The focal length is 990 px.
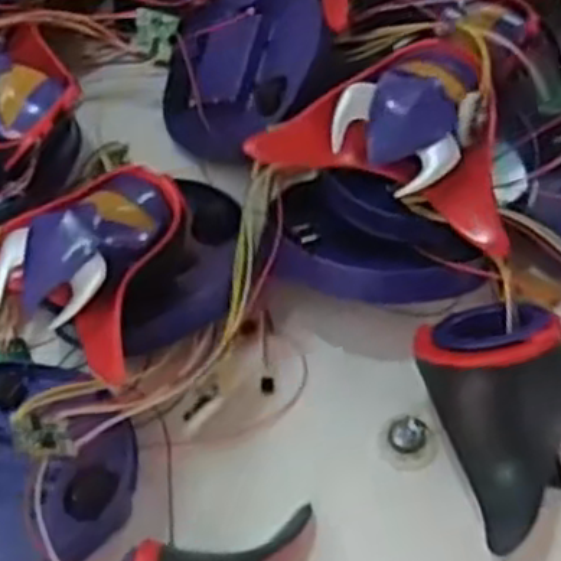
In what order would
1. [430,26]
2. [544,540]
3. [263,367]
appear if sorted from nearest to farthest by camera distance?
[544,540]
[263,367]
[430,26]

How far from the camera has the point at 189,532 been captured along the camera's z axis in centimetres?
43.3

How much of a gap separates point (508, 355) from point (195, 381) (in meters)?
0.14

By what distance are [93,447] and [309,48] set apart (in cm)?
24.3

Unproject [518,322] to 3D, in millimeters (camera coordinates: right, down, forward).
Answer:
(102, 18, 435)

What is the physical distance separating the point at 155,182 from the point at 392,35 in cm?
16.3

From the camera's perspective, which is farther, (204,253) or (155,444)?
(204,253)

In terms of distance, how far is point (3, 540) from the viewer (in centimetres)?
41.3

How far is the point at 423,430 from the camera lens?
45.4cm

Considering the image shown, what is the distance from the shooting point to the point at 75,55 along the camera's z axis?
621 mm

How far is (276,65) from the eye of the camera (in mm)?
540

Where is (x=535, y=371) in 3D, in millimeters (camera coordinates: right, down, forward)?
(107, 38, 424)

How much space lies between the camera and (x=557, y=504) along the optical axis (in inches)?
17.13

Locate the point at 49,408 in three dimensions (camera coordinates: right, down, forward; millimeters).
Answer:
(-98, 54, 415)

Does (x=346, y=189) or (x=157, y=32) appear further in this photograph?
(x=157, y=32)

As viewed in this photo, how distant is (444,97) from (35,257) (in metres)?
0.21

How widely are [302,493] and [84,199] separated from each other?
16.9 cm

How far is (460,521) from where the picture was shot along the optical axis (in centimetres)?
43.5

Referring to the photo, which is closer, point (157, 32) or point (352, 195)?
point (352, 195)

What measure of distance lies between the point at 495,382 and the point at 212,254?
0.16 m

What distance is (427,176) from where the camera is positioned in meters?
0.47

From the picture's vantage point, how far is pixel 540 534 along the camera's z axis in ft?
1.41

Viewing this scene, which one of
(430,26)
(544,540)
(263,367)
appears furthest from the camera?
(430,26)
